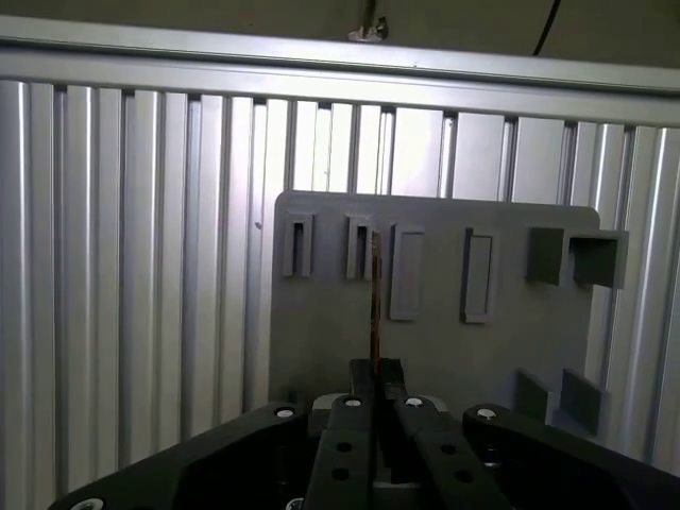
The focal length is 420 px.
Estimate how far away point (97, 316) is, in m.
0.264
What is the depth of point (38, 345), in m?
0.264
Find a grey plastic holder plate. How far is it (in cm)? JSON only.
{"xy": [465, 321], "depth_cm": 25.9}
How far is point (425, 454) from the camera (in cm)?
8.8
